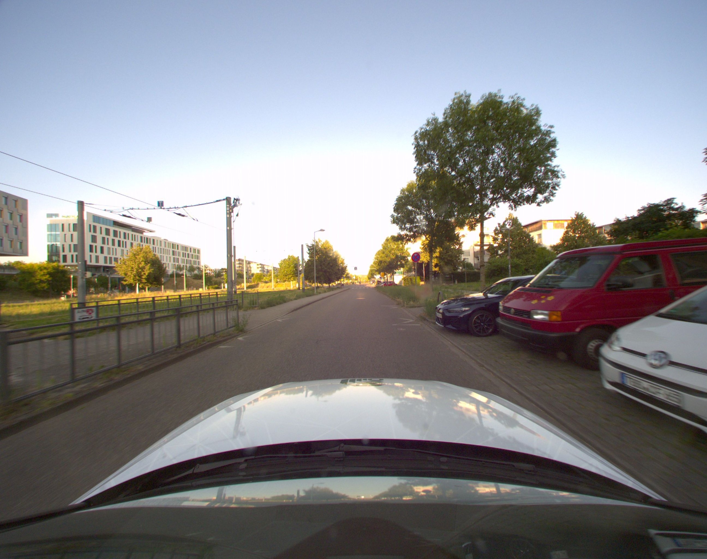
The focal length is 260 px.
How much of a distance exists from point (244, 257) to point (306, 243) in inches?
436

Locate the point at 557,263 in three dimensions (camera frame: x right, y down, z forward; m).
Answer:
(4.03, -0.28, 5.35)

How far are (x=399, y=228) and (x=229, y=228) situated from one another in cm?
1109

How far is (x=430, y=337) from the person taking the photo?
6.92 metres

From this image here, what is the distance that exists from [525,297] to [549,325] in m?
0.75

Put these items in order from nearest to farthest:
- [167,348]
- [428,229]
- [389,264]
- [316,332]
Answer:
[167,348], [316,332], [428,229], [389,264]

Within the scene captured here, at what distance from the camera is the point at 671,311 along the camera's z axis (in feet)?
10.3

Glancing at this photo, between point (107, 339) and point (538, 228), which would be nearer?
point (107, 339)

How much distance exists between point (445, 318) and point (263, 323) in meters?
6.65

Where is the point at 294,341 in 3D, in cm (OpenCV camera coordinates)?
(-167, 163, 689)

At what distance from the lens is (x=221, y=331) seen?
7609 mm

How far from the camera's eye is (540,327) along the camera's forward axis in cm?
433

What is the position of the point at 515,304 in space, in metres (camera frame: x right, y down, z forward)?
(2.94, 0.48, 4.95)

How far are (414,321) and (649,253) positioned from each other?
631 centimetres

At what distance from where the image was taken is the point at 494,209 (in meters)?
11.0

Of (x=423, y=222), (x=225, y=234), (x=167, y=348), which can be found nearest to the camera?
(x=167, y=348)

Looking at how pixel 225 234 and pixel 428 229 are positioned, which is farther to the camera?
pixel 428 229

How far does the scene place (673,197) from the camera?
1394 centimetres

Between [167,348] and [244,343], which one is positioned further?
[244,343]

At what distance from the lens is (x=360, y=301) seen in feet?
62.9

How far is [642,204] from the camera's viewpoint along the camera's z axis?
15094 mm

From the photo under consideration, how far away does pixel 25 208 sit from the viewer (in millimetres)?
75309

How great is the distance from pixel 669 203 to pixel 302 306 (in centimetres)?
2091
